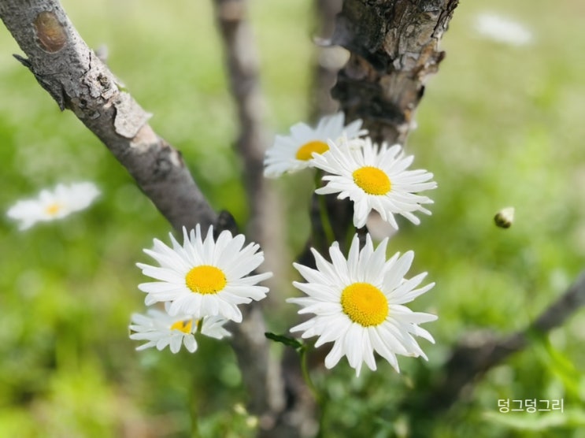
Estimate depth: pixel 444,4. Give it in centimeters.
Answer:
30.5 centimeters.
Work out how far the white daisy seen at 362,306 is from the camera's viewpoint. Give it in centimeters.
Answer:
29.5 centimeters.
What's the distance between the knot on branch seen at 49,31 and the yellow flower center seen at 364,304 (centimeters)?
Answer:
14.8 centimeters.
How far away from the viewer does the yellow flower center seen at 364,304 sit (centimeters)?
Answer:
29.5 centimeters.
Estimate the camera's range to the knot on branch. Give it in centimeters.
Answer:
28.8 centimeters.
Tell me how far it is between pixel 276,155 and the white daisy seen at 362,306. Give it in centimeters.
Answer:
8.6 centimeters.
